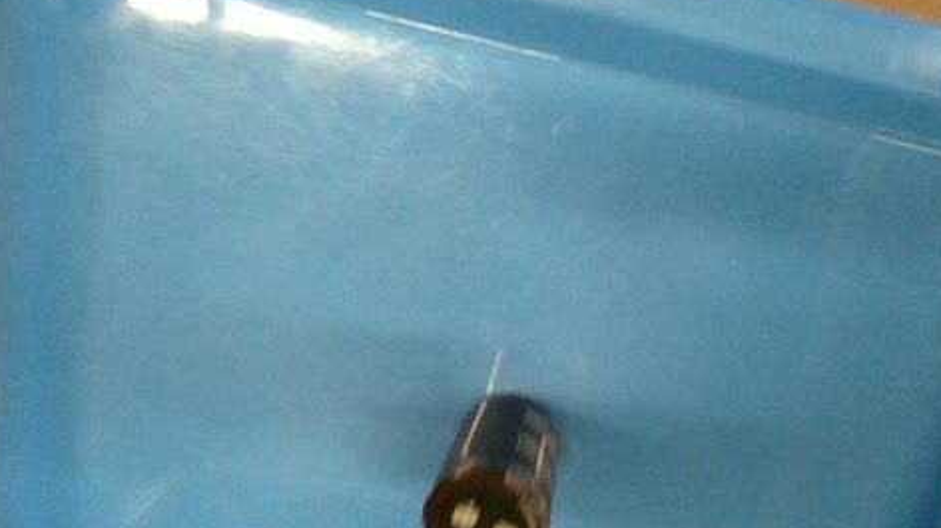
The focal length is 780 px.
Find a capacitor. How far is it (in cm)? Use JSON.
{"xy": [495, 485], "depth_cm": 17.5}
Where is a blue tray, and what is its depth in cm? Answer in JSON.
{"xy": [840, 230], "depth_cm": 19.8}
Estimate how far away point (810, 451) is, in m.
0.216
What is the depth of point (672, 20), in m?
0.163
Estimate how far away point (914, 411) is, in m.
0.210
